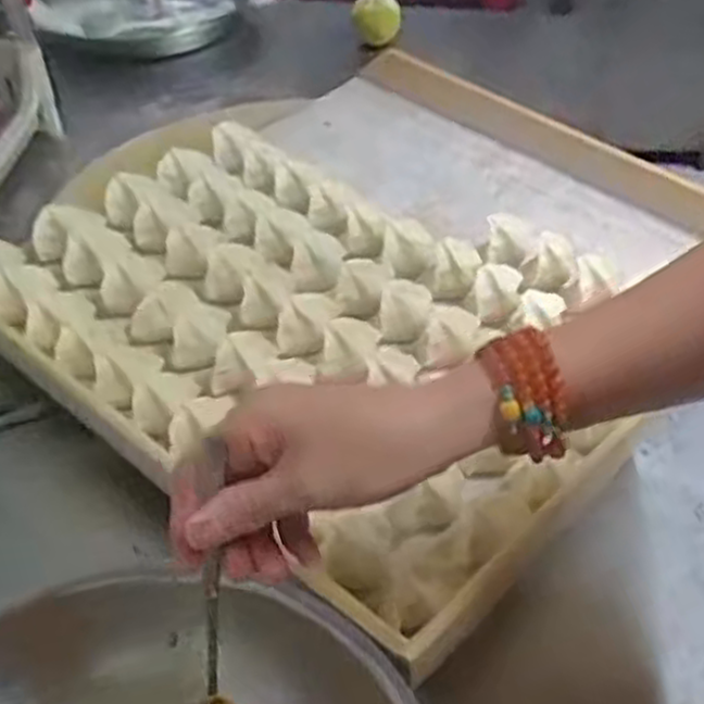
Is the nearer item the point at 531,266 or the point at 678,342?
the point at 678,342

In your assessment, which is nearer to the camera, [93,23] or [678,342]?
[678,342]

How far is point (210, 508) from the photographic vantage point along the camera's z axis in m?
0.362

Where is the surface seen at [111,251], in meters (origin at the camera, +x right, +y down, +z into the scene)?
(-0.184, -0.076, 0.678)

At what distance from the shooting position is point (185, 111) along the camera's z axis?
3.316ft

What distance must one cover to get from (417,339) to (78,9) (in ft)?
2.519

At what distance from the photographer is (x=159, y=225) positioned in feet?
2.333

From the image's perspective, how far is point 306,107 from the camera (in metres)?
0.924

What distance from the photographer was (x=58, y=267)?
0.702 m

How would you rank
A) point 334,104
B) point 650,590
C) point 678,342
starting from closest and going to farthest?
point 678,342 → point 334,104 → point 650,590

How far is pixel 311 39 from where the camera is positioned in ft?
3.658

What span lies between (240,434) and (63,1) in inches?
38.41

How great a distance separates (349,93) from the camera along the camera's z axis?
0.920 m

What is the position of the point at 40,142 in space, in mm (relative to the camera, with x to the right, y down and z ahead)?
(-325, -217, 940)

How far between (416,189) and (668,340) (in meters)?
0.476

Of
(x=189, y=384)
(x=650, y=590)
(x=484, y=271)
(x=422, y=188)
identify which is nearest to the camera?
(x=189, y=384)

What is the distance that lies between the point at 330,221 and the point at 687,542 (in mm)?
1071

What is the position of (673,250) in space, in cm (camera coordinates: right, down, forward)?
(28.4, -9.0, 73.7)

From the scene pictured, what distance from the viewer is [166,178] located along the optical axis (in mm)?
762

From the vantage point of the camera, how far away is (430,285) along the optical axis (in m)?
0.686

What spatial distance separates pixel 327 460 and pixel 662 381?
147 millimetres

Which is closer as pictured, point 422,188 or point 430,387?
point 430,387

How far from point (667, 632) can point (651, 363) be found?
3.996 feet
